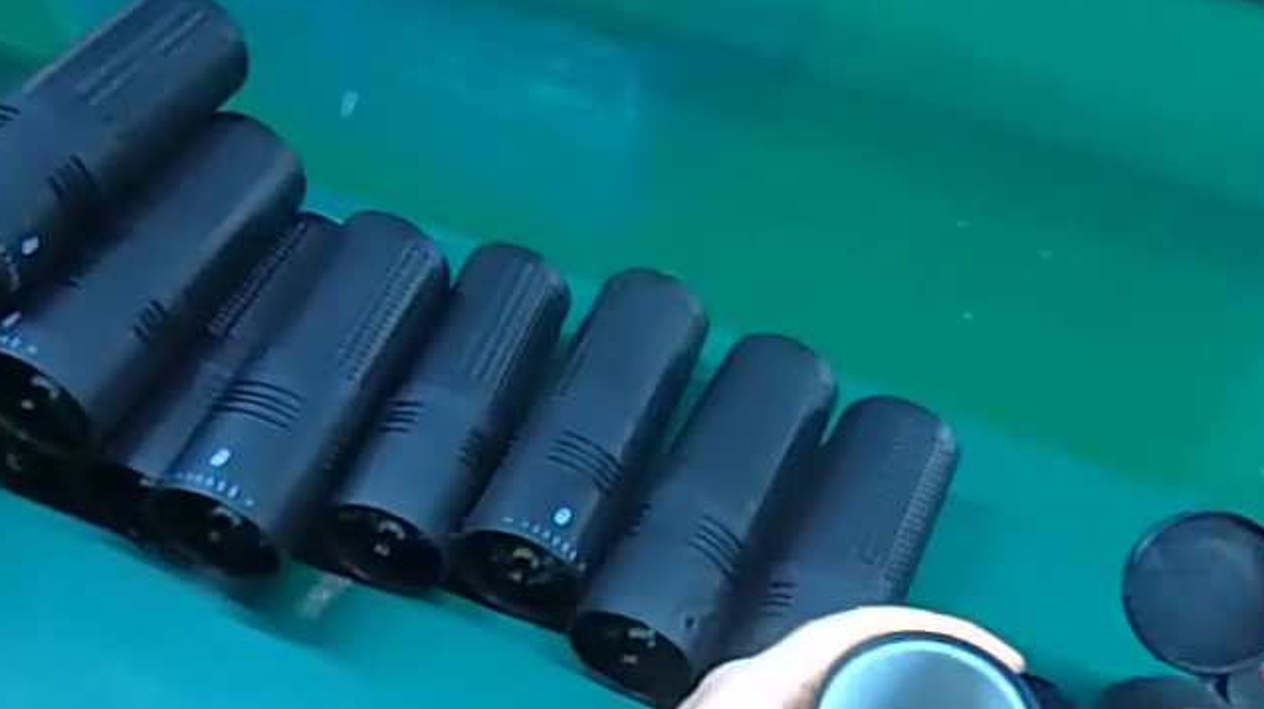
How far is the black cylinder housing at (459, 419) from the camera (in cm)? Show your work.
Opposite edges: (529, 250), (367, 583)
True span ≈ 15.9 cm
Span in the image = sqrt((529 - 367)^2 + (583 - 250)^2) = 370 px
Focal length ≈ 1190 px
Depth = focal length * true span / span in the image = 1190 * 15.9 / 370 = 51.1 cm
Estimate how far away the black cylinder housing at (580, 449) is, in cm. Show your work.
Opposite edges: (674, 278), (492, 606)
True span ≈ 16.1 cm
Span in the image = sqrt((674 - 492)^2 + (606 - 278)^2) = 375 px
Depth = focal length * true span / span in the image = 1190 * 16.1 / 375 = 51.1 cm
